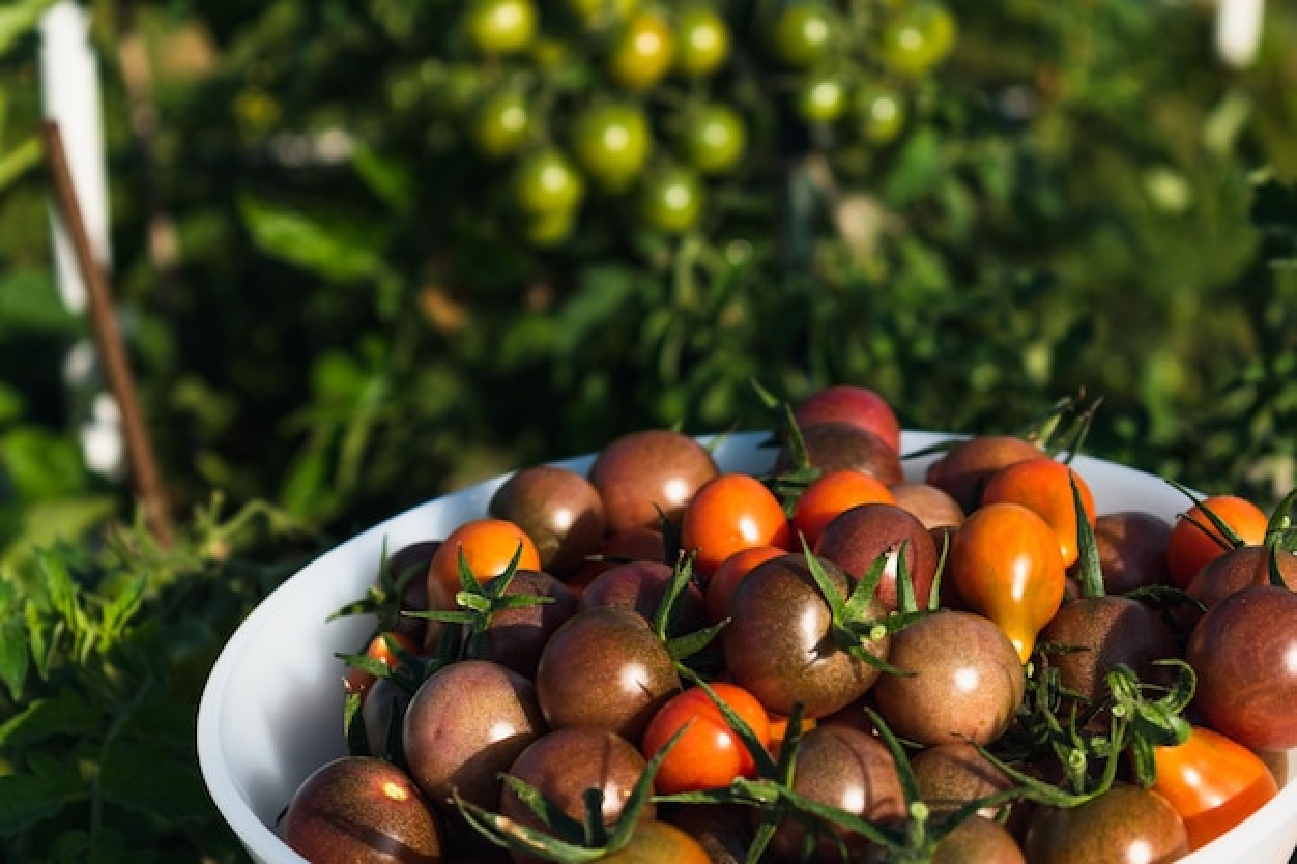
The cherry tomato @ (1007, 570) less wide than 1 cm? (yes/no)
=> No.
How wide should I open the fingers to get around the green tomato @ (612, 144)? Answer in centimeters.
=> 3.1 cm.
Judging by the image, how wide do you think the dark purple tomato @ (794, 639) is? Answer in centimeters.
=> 3.4 cm.
Determine the length of the cherry tomato @ (1007, 570). Answer in centimeters.
=> 3.4 cm.
